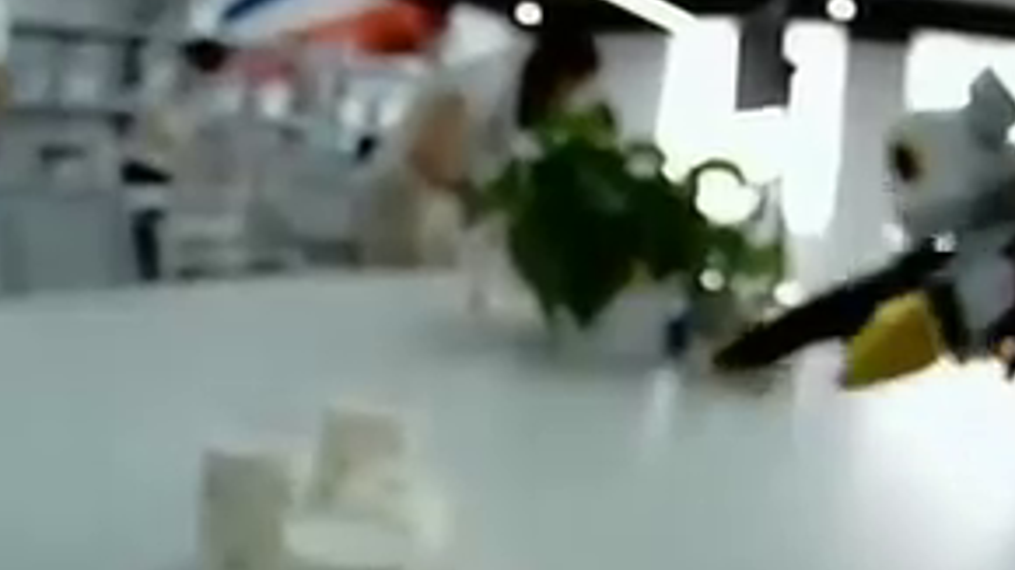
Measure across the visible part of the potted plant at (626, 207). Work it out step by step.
Physical size ≈ 30.3 cm
Opposite edges: (566, 112), (693, 313)
Size in the image = √((693 - 566)² + (313 - 112)²) = 238 px
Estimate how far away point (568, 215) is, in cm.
83.0
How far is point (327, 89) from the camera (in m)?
4.99
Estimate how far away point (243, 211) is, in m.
2.75
